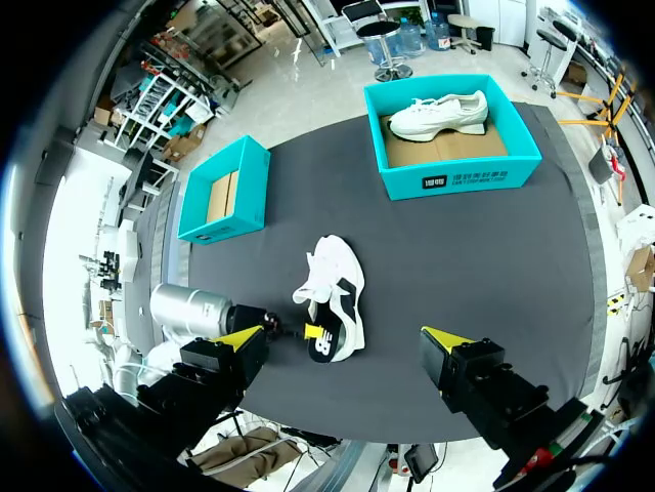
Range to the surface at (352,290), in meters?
0.480 m
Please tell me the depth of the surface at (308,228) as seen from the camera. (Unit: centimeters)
59.2 cm
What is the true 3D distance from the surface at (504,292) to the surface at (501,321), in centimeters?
6.7 cm
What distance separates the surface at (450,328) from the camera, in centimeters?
42.2 cm
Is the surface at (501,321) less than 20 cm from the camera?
No
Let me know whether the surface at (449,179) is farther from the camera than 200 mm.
Yes
